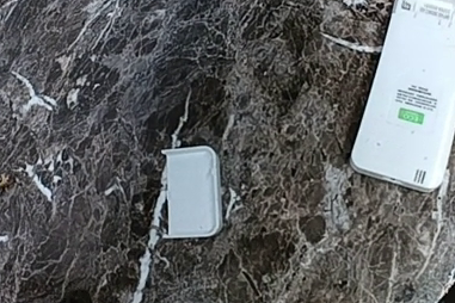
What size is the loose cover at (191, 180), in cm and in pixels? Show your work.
Actual size ≈ 5.6 cm
Endpoints: (191, 147), (193, 238)
Size in pixels = √((193 − 191)² + (238 − 147)²) = 91 px
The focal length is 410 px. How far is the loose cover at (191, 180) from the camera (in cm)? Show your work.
Distance = focal length × actual size ÷ size in pixels = 410 × 5.6 ÷ 91 = 25.2 cm
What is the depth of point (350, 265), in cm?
21.6
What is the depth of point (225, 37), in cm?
28.4
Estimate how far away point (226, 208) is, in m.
0.242
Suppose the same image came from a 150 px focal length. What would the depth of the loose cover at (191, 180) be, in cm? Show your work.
Distance = focal length × actual size ÷ size in pixels = 150 × 5.6 ÷ 91 = 9.2 cm
